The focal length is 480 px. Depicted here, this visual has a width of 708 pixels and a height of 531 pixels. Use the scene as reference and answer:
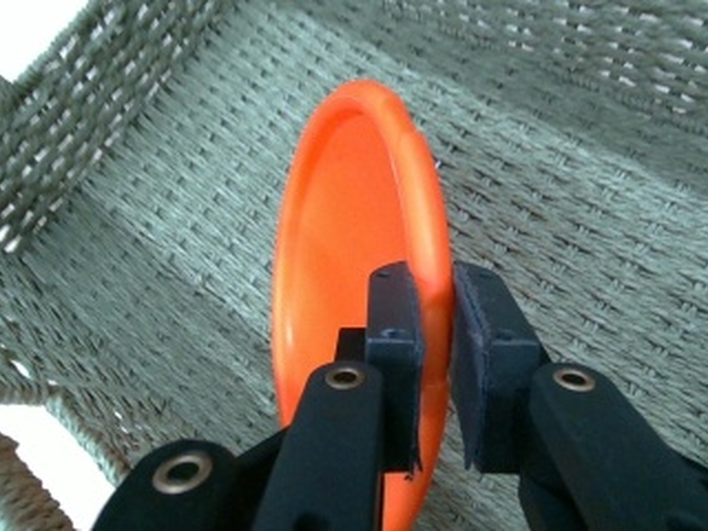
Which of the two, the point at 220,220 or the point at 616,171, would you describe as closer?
the point at 616,171

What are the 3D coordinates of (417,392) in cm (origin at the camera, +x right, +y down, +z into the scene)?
(1.0, 2.0, 7.6)

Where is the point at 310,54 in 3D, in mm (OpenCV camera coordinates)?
(-25, -126, 288)

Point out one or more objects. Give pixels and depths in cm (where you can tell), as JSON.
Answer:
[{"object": "orange plate", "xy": [357, 242]}, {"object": "woven basket", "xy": [631, 200], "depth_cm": 21.0}]

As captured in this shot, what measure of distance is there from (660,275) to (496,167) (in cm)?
8.8

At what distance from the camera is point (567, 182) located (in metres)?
0.22

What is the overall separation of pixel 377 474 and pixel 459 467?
0.16 m

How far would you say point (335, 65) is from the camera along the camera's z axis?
0.28 metres

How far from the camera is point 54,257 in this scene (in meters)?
0.29

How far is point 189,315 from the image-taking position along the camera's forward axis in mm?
260

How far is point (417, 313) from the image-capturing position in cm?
8.3

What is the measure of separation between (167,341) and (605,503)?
0.808 ft

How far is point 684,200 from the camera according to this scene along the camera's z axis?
0.20 meters

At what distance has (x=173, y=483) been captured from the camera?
55mm

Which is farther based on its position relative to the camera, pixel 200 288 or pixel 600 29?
pixel 200 288

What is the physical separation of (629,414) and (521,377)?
0.054 ft

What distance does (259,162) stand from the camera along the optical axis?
27.5 cm

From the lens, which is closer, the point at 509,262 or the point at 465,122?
the point at 509,262
